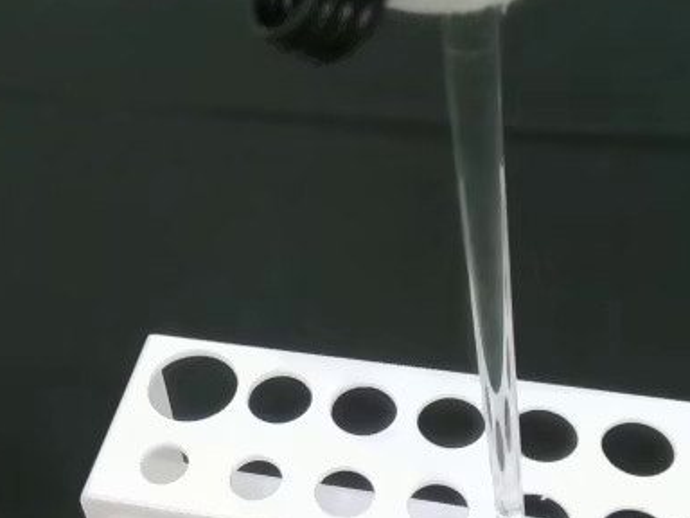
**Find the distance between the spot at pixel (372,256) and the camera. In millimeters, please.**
542 millimeters.

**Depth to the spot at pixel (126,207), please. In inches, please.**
22.7 inches.

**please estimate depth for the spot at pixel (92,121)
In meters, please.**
0.633 meters.

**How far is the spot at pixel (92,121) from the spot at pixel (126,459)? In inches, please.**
12.7 inches.

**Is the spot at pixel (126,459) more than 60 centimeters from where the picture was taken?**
No.

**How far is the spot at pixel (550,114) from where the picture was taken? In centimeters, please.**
61.6 centimeters.

